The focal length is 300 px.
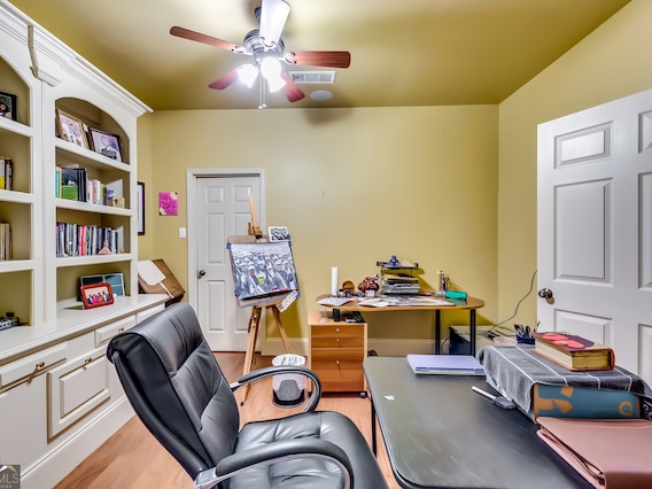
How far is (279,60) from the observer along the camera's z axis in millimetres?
1916

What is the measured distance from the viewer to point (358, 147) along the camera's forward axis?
3195 millimetres

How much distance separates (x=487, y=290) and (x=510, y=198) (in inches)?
39.0

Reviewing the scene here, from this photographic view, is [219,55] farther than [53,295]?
Yes

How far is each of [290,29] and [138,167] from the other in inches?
84.2

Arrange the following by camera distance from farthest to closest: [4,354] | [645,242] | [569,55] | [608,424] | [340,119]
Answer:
[340,119] > [569,55] > [645,242] > [4,354] > [608,424]

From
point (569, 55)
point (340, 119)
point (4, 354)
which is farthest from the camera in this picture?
point (340, 119)

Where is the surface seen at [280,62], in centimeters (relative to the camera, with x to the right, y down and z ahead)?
(-32, -125, 203)

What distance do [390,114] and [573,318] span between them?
241 cm

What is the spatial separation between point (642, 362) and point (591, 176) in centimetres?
102

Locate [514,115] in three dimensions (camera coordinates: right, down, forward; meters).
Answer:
(1.83, -1.26, 2.96)

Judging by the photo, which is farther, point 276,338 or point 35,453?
point 276,338

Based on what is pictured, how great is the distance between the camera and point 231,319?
327 centimetres

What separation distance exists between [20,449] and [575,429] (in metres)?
2.22

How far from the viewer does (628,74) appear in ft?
6.26

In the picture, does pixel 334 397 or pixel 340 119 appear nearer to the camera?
pixel 334 397

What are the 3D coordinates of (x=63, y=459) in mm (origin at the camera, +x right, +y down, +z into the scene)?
(-1431, 1172, 1553)

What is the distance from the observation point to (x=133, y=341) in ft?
2.91

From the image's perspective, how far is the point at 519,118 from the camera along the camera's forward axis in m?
2.90

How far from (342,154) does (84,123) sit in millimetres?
2266

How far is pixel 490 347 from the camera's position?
121 centimetres

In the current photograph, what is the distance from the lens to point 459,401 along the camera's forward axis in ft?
3.40

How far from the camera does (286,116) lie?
3159mm
